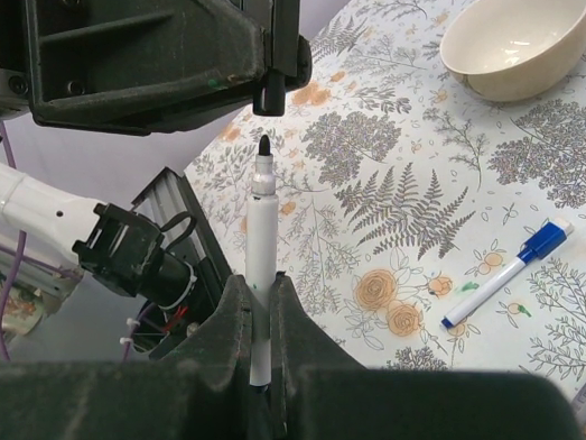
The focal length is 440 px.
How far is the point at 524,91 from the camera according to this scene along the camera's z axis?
378 mm

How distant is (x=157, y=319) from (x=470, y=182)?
0.402 metres

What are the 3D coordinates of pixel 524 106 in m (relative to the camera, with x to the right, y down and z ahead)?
(0.206, -0.101, 0.403)

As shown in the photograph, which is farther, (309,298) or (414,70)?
(414,70)

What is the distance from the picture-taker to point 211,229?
0.601 meters

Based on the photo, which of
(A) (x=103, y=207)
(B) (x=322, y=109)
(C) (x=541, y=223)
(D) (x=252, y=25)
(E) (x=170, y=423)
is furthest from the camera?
(B) (x=322, y=109)

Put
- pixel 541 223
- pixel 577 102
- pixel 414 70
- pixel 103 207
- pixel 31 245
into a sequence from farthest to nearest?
pixel 31 245 > pixel 414 70 > pixel 103 207 > pixel 577 102 > pixel 541 223

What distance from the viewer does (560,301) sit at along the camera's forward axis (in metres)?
0.297

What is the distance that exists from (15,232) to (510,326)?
75.6cm

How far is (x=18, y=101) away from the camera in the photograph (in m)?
0.144

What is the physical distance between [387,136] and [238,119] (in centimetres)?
32.6

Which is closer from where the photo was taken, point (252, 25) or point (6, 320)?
point (252, 25)

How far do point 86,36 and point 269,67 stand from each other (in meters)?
0.064

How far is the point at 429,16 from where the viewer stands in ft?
1.874

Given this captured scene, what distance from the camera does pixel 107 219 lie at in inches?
17.99

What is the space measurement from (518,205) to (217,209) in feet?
1.276

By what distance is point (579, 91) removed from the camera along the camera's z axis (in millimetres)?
379

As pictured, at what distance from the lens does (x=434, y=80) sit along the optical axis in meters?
0.497

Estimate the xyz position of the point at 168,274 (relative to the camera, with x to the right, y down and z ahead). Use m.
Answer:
(-0.146, 0.064, 0.509)

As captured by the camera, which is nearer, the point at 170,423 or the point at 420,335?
the point at 170,423

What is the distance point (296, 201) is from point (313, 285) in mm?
126

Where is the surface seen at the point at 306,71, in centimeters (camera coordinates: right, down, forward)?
(0.4, -4.1, 12.4)

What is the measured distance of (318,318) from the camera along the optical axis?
0.408 metres
